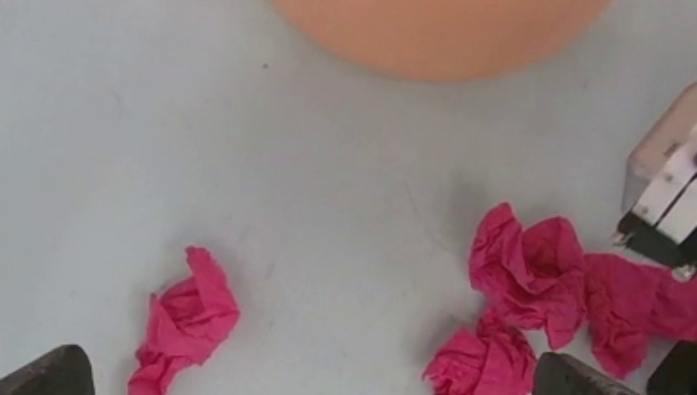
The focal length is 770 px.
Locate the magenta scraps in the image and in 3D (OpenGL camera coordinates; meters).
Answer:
[182,336], at (-0.070, -0.058, -0.316)

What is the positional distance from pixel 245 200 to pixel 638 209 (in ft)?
0.651

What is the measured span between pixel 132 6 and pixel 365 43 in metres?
0.127

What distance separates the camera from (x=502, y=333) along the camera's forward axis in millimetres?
331

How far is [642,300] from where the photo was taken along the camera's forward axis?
0.346 metres

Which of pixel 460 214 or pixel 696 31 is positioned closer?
pixel 460 214

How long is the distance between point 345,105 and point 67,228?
0.478ft

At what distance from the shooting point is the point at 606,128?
391 millimetres

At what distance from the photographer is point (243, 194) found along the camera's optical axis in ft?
1.197

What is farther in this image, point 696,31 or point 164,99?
point 696,31

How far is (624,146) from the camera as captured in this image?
0.388 meters

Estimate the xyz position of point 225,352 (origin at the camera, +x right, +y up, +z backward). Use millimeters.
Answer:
(-54, -69, -333)

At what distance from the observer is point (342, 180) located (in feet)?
1.217

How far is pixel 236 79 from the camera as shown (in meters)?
0.389

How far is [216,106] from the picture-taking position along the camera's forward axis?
0.383 m

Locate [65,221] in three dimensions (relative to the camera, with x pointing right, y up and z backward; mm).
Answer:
(-132, -11, -354)

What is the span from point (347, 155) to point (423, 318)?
0.087m
